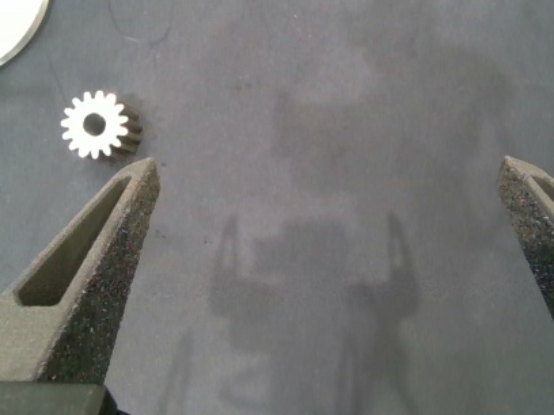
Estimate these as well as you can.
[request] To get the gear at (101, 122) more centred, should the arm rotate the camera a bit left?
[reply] yes
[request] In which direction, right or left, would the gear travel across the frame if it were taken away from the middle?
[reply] left
